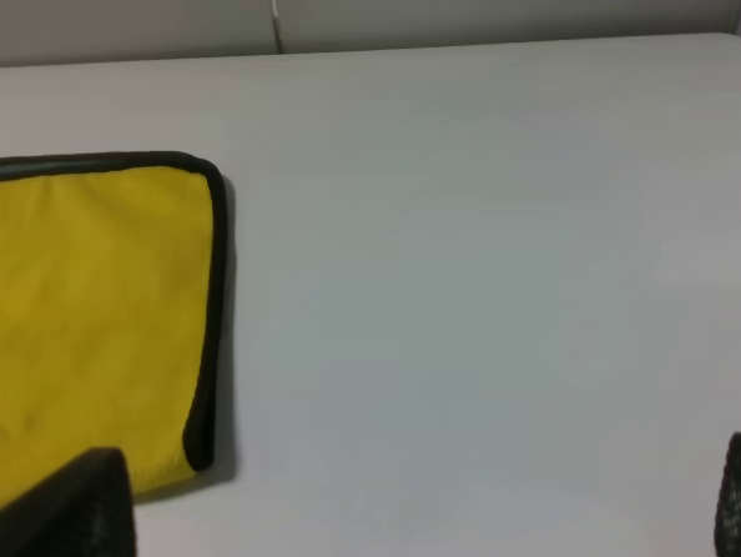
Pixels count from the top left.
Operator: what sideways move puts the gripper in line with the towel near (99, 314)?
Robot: left: 17.7 cm
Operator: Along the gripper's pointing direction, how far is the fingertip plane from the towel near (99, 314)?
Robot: 33.4 cm
